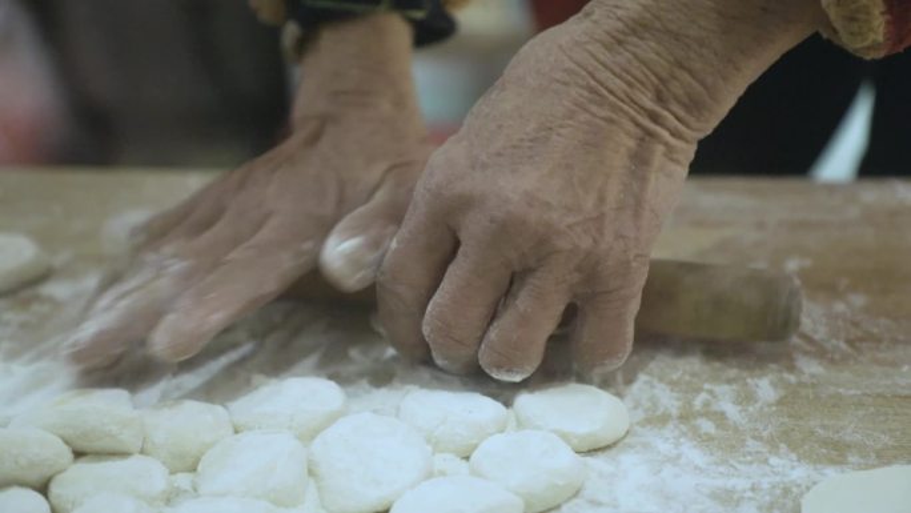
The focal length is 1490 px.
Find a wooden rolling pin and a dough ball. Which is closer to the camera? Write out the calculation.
Wooden rolling pin: pixel (682, 300), depth ≈ 52.8 cm
Dough ball: pixel (91, 421), depth ≈ 47.5 cm
Comparison: 47.5 < 52.8
Closer to the camera: dough ball
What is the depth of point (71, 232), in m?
0.664
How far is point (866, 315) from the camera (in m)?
0.563
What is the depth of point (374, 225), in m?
0.522
